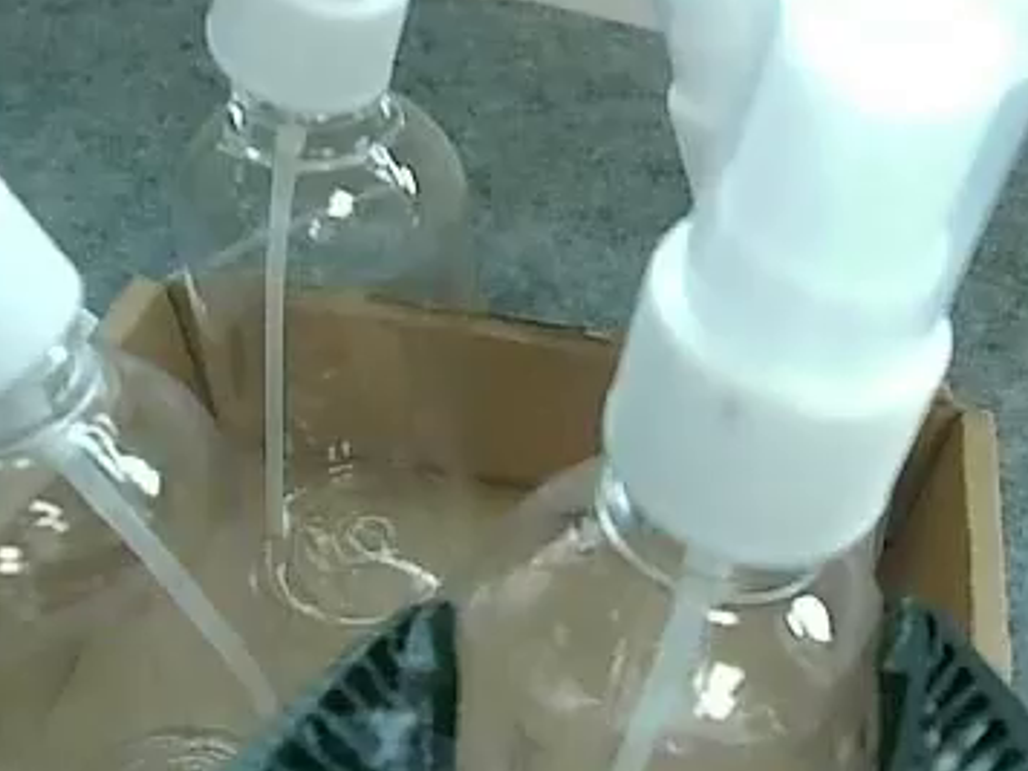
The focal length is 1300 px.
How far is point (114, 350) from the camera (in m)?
0.137
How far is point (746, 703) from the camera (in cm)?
10.5
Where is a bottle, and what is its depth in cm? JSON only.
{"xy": [324, 186], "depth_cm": 17.3}
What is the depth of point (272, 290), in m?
0.181
